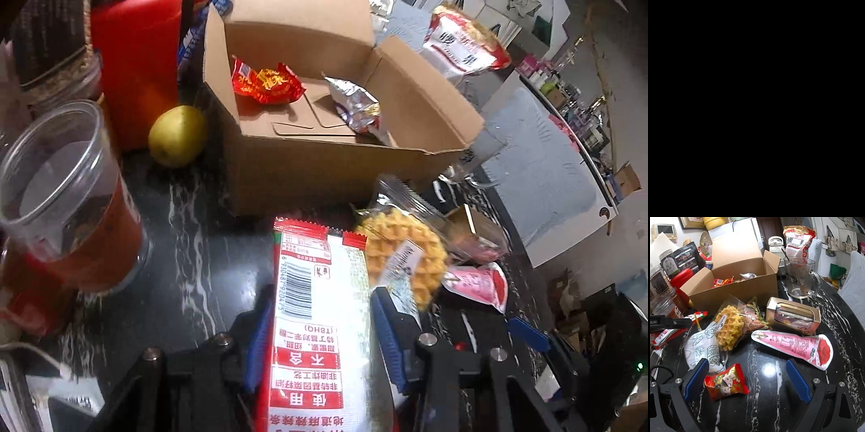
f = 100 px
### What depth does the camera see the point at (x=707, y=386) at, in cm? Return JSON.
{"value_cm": 11.5}

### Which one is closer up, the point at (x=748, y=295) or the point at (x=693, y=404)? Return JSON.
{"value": "point at (x=693, y=404)"}

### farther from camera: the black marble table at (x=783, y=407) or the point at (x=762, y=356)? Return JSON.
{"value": "point at (x=762, y=356)"}

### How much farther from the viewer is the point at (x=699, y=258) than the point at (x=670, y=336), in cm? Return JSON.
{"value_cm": 21.6}

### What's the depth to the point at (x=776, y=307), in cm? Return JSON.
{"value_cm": 17.7}

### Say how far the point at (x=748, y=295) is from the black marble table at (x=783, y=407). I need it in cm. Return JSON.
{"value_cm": 23.7}

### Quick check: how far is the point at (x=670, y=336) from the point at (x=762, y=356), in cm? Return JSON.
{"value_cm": 16.8}

